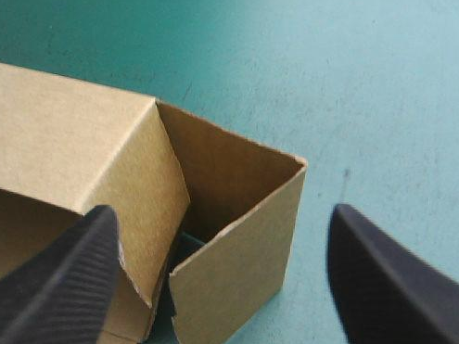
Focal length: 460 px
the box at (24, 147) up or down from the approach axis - down
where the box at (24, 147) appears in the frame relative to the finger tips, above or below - above
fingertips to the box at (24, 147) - 205 millimeters
